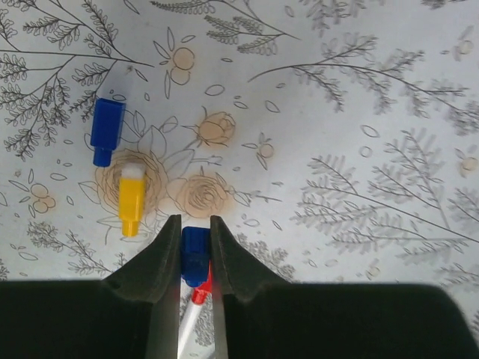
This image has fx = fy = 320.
[INFO] fingertip advance needed to reach the yellow-capped pen (m): 0.027
[INFO] the yellow-capped pen sideways correction (m; positive means right): -0.034
[INFO] jaw tip to the blue cap @ (195, 235) distance (m): 0.016
